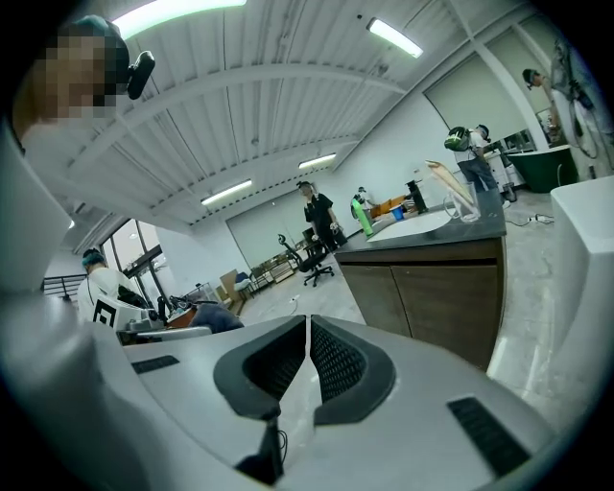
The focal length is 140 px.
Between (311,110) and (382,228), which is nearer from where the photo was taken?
(382,228)

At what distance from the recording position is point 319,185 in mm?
4808

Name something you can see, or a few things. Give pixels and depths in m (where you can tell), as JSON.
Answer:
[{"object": "cloth", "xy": [213, 317], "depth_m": 0.151}, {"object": "white sink", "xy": [414, 225]}, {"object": "green bottle", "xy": [363, 215], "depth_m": 0.807}, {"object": "person", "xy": [318, 217], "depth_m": 2.344}, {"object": "office chair", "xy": [305, 257]}, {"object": "dark cabinet", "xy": [436, 292], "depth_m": 0.374}]

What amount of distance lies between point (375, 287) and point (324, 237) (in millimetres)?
1781

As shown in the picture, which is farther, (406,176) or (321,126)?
(406,176)

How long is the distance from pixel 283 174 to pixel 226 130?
2.540m

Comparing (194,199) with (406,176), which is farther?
(406,176)

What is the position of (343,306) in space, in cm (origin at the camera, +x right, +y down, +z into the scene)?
(41.2, 71.3, 156.8)

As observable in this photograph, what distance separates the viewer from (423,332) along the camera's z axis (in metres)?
0.476

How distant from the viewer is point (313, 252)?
2.883 m

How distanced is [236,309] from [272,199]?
3.511m

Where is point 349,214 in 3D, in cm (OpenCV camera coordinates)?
(143.2, -103.2, 483.6)

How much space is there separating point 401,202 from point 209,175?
4.555m

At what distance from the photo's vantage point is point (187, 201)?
2.692m

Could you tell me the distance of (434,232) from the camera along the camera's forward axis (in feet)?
1.239

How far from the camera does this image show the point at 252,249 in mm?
4451

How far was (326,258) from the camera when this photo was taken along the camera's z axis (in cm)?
377.9

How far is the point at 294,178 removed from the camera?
4951 millimetres
